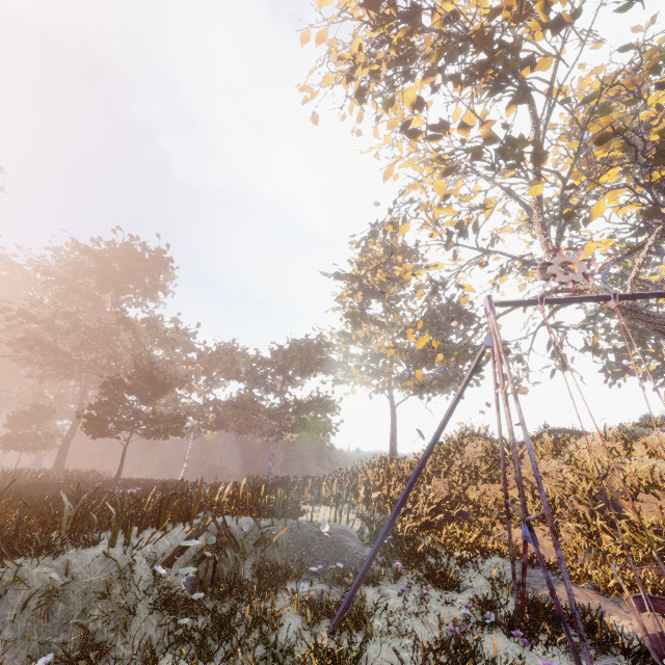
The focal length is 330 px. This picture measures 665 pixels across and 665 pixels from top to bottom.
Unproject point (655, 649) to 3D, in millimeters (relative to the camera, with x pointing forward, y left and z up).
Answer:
(4691, -4552, -4479)

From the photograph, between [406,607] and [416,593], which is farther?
[416,593]

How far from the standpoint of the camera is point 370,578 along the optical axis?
8.20 m

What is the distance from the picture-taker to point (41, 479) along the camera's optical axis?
23.3 meters

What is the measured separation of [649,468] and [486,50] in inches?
700

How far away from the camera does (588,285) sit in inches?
720

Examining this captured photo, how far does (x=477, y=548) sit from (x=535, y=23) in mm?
20707

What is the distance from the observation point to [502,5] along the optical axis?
12766 mm

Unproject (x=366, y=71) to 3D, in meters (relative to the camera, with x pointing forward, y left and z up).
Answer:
(15.53, -1.58, 12.21)

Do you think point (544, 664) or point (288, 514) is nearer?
point (544, 664)

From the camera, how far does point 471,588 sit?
8117mm

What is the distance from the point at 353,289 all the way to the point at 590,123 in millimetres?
30663

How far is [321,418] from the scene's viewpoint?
40.8m

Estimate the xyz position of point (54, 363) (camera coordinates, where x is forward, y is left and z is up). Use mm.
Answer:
(31375, 26228, -2892)

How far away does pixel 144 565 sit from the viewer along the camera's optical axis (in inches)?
234

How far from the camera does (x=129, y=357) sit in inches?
1684

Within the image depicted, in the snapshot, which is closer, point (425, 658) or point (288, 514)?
point (425, 658)

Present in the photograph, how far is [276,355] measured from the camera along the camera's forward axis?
42.6m

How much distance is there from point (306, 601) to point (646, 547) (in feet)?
35.5

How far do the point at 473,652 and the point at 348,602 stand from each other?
6.57 feet

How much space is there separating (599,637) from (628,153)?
1043 inches

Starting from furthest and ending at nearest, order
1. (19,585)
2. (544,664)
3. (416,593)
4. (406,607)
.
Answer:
1. (416,593)
2. (406,607)
3. (19,585)
4. (544,664)

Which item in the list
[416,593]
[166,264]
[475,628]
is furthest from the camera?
[166,264]
